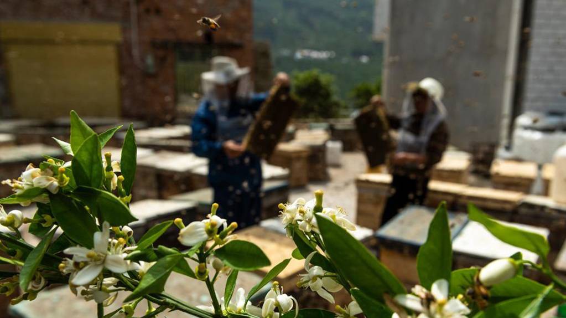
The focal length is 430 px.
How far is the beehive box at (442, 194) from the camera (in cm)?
355.4
